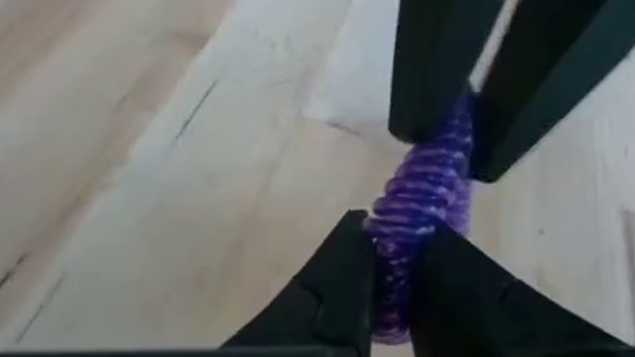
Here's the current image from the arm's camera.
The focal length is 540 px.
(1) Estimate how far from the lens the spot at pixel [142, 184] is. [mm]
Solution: 173 millimetres
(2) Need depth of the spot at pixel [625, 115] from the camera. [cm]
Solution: 24.6 centimetres
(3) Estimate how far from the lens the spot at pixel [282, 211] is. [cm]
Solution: 17.8 centimetres
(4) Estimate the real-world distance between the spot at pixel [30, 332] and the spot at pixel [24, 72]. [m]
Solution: 0.093 metres
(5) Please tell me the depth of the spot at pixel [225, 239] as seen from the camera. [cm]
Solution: 16.8 centimetres
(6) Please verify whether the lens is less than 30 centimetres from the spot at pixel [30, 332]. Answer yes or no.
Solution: yes
